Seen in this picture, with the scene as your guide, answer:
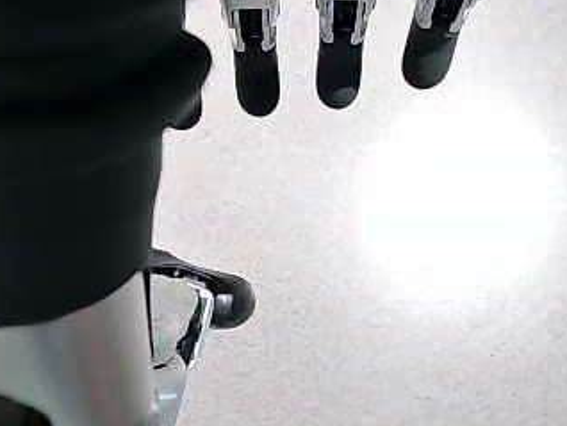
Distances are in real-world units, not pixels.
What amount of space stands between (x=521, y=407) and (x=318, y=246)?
27.7cm

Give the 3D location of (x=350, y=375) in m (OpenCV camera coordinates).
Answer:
(0.072, 0.175, 0.578)

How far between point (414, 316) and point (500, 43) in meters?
0.305

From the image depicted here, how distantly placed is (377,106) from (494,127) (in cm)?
12.7

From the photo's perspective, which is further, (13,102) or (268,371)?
(268,371)

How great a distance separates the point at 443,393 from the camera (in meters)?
0.572

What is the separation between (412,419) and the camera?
57.3 centimetres

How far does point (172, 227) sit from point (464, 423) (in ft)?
1.233

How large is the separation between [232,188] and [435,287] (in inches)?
9.52

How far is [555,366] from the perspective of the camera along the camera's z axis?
56.6 centimetres

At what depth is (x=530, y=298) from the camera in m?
0.569

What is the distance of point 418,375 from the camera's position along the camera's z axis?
1.885 feet

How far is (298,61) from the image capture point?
0.592 m

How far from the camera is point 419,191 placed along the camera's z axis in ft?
1.903

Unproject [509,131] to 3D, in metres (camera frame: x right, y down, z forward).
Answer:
(0.241, -0.086, 0.576)

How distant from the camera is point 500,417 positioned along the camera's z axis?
0.568 metres

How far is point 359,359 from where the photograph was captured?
1.897 ft

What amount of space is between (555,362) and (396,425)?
0.182 metres

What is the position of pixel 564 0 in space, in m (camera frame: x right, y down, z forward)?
(0.299, -0.224, 0.577)

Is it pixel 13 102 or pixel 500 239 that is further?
pixel 500 239
